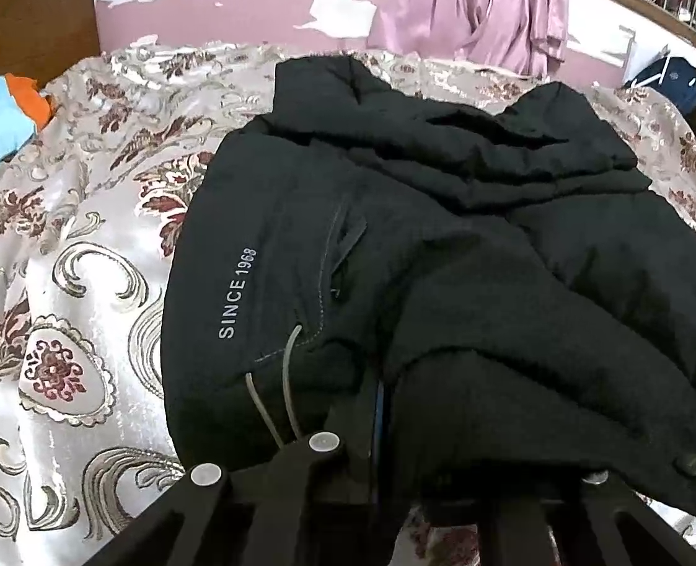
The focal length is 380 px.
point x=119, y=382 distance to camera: 207 millimeters
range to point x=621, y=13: 961 millimeters
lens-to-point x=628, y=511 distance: 48 millimeters
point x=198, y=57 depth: 934 millimeters
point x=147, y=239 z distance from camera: 260 millimeters
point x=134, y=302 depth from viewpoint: 235 millimeters
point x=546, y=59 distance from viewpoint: 1117 millimeters
